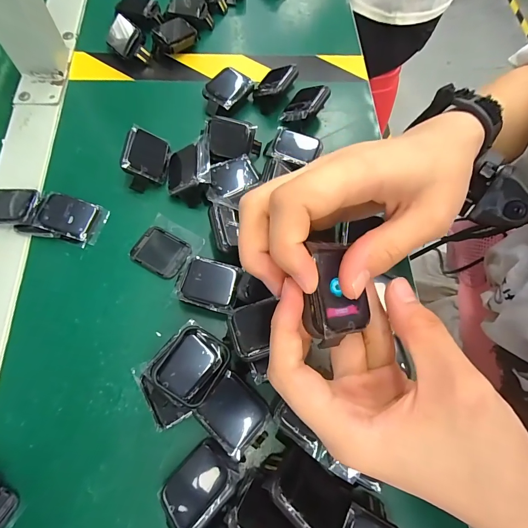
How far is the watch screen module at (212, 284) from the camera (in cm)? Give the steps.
Opposite edges: (180, 276), (235, 291)
Physical span: about 4.1 cm
Span in pixels = sqrt((235 - 180)^2 + (291 - 276)^2) = 57 px
Focal length: about 330 px
Distance from the camera = focal length * physical span / span in pixels = 330 * 4.1 / 57 = 23.7 cm
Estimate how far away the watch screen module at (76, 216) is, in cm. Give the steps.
Opposite edges: (39, 207), (102, 228)
Physical span: about 5.1 cm
Span in pixels = sqrt((102 - 39)^2 + (228 - 207)^2) = 66 px
Distance from the camera = focal length * physical span / span in pixels = 330 * 5.1 / 66 = 25.5 cm
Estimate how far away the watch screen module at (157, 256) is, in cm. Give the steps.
Opposite edges: (140, 238), (183, 265)
Physical span: about 4.0 cm
Span in pixels = sqrt((183 - 140)^2 + (265 - 238)^2) = 51 px
Distance from the camera = focal length * physical span / span in pixels = 330 * 4.0 / 51 = 25.9 cm
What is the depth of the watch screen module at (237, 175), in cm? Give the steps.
Opposite edges: (208, 190), (258, 174)
Physical span: about 4.3 cm
Span in pixels = sqrt((258 - 208)^2 + (190 - 174)^2) = 52 px
Distance from the camera = focal length * physical span / span in pixels = 330 * 4.3 / 52 = 27.3 cm
